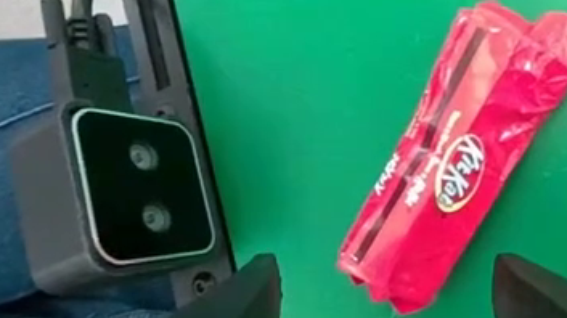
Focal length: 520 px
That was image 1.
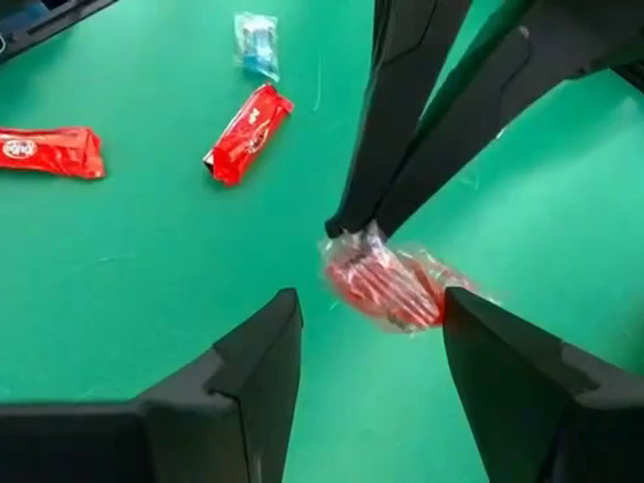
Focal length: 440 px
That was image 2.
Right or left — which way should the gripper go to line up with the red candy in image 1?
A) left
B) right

B

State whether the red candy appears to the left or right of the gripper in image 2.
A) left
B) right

A

